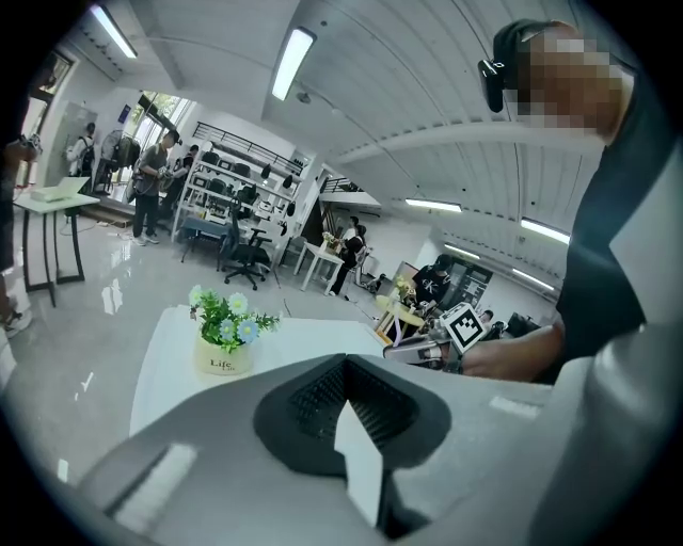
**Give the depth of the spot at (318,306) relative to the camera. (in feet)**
8.3 ft.

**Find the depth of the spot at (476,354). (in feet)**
0.8 ft.

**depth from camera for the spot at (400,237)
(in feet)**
15.0 ft.

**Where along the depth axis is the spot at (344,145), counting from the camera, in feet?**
8.8 ft.

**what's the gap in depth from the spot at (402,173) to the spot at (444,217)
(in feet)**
2.5 ft.

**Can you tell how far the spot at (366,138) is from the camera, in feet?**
7.1 ft.

